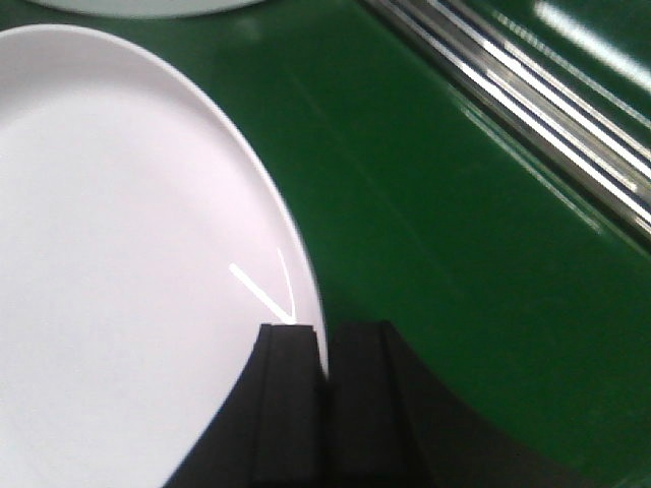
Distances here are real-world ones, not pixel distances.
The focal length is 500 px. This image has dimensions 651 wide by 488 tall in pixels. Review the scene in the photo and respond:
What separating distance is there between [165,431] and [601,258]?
33.3 cm

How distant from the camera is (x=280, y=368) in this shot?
9.2 centimetres

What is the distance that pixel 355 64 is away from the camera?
0.473 m

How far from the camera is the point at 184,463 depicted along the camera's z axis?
7.0 centimetres

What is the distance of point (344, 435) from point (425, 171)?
354mm

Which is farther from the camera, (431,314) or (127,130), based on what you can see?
(431,314)

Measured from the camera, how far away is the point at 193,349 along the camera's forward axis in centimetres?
15.5

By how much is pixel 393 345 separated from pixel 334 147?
34.4 cm

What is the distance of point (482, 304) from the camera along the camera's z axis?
360 mm

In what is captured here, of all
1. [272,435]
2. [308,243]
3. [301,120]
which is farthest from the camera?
[301,120]

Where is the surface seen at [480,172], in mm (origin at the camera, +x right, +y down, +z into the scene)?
(128, -45, 411)

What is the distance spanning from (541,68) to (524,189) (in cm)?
12.4

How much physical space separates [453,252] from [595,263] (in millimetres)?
101

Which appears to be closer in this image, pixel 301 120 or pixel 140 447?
pixel 140 447

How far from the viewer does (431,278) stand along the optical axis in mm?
371

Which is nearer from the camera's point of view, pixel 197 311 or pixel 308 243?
pixel 197 311

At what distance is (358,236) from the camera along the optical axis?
389 mm

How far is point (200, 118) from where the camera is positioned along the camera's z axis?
14.8 cm

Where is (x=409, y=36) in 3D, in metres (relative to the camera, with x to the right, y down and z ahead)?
(0.082, -0.182, 0.481)

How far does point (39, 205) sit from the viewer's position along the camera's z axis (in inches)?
6.90

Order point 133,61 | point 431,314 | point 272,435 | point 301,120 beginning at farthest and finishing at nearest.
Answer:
point 301,120 → point 431,314 → point 133,61 → point 272,435

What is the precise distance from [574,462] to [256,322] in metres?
0.262

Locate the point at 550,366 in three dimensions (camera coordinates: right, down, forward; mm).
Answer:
(151, 92, 338)
